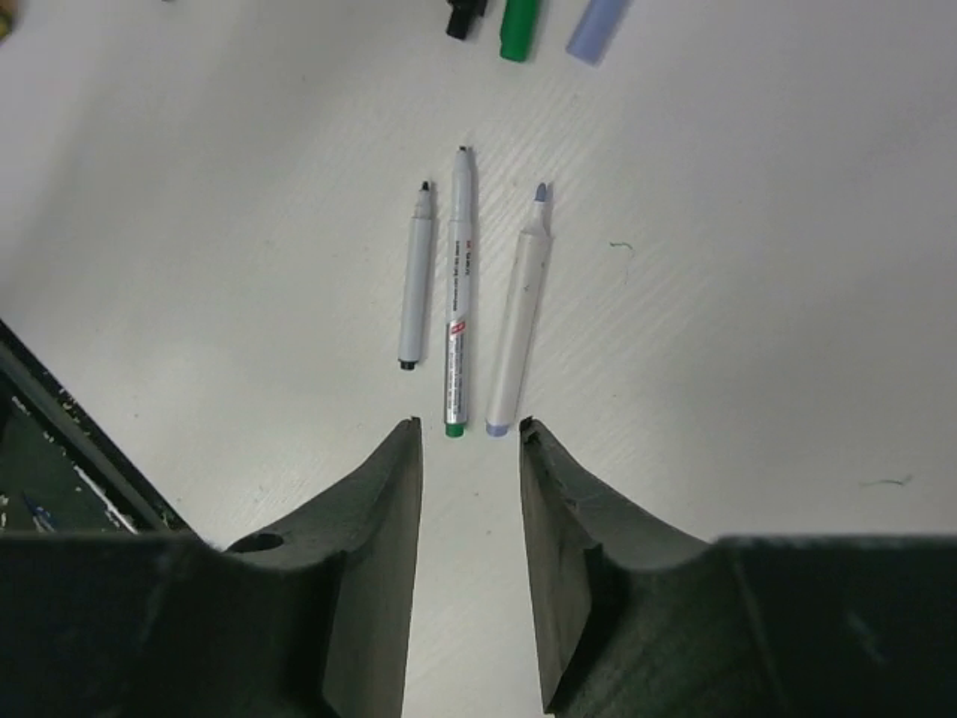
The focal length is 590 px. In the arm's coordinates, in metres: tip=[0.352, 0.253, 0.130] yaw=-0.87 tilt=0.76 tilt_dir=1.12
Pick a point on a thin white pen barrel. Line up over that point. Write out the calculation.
Thin white pen barrel: at (533, 246)
Spot straight below the gripper: (566, 348)
Error right in the picture ≈ -0.014 m
Error up in the picture ≈ 0.044 m
Picture right, in the arm's axes = (cos(yaw), sin(yaw)) = (cos(-0.87), sin(-0.87)) = (0.645, -0.764)
Picture up, in the arm's axes = (-sin(yaw), cos(yaw)) = (0.764, 0.645)
Move = error right × picture right + error up × picture up = -0.014 × (0.645, -0.764) + 0.044 × (0.764, 0.645) = (0.025, 0.039) m
New position = tip + move = (0.352, 0.253) + (0.025, 0.039) = (0.377, 0.292) m
Length of the move = √(0.025² + 0.039²) = 0.046 m
Lined up before moving (within 0.02 m)? 0.046 ≥ 0.02, so no
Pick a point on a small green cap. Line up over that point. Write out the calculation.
Small green cap: at (524, 36)
Spot straight below the gripper: (566, 348)
Error right in the picture ≈ -0.018 m
Error up in the picture ≈ 0.124 m
Picture right, in the arm's axes = (cos(yaw), sin(yaw)) = (cos(-0.87), sin(-0.87)) = (0.645, -0.764)
Picture up, in the arm's axes = (-sin(yaw), cos(yaw)) = (0.764, 0.645)
Move = error right × picture right + error up × picture up = -0.018 × (0.645, -0.764) + 0.124 × (0.764, 0.645) = (0.083, 0.094) m
New position = tip + move = (0.352, 0.253) + (0.083, 0.094) = (0.435, 0.347) m
Length of the move = √(0.083² + 0.094²) = 0.125 m
Lined up before moving (within 0.02 m)? 0.125 ≥ 0.02, so no
